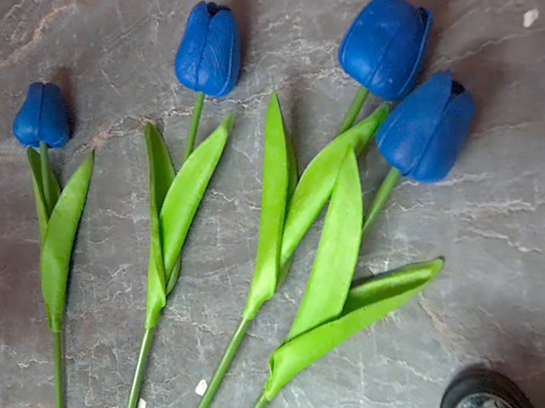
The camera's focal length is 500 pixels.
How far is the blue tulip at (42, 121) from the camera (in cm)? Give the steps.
Actual span ≈ 3.8 cm
Opposite edges: (41, 144), (44, 83)
Apparent span = √((44 − 41)² + (144 − 83)²) = 61 px
Depth = focal length × actual span ÷ apparent span = 500 × 3.8 ÷ 61 = 31.1 cm
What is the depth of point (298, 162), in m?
0.26
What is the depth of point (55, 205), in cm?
34.1
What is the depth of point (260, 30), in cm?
28.0
